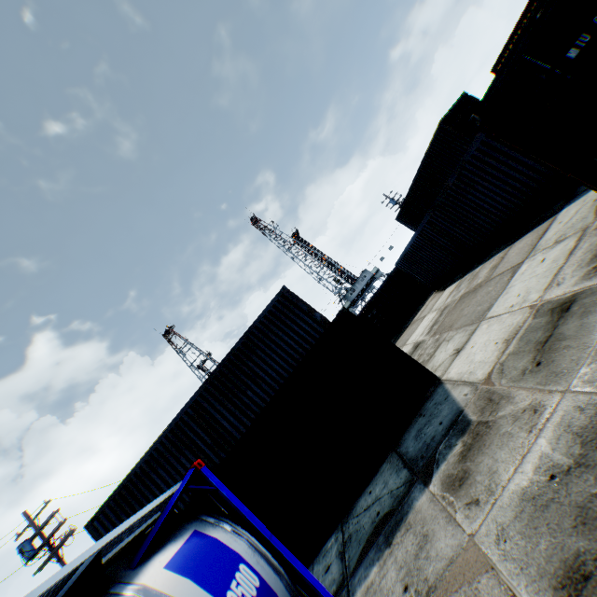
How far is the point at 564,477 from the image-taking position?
9.09 feet

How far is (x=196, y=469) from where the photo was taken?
14.6 ft

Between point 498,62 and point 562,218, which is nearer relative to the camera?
point 562,218

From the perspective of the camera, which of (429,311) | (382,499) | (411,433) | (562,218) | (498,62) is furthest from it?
(498,62)

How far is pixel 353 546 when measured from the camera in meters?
5.50

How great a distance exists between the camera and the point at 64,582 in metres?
2.60

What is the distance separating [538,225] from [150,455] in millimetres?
15916

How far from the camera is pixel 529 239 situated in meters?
8.76

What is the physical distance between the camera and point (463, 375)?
6344mm

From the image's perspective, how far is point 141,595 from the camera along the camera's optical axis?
262 cm

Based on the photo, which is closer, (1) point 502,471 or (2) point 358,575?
(1) point 502,471

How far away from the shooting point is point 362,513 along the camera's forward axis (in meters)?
6.11

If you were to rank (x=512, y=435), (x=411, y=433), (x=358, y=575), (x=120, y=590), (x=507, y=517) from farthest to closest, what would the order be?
1. (x=411, y=433)
2. (x=358, y=575)
3. (x=512, y=435)
4. (x=507, y=517)
5. (x=120, y=590)

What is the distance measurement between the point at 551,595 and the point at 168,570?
331cm

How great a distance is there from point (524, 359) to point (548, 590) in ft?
10.5

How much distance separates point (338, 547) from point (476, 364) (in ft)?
15.3

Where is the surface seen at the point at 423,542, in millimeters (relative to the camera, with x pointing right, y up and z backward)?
(1621, -3175, -3885)

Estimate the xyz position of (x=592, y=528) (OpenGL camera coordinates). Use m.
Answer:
(2.26, -1.76, -2.29)

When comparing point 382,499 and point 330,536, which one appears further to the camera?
point 330,536

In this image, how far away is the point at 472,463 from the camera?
409 cm

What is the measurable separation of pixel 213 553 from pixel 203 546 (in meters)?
0.14

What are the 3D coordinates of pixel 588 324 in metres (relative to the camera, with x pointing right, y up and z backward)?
(3.82, -0.34, -3.93)

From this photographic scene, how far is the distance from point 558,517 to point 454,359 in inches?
203
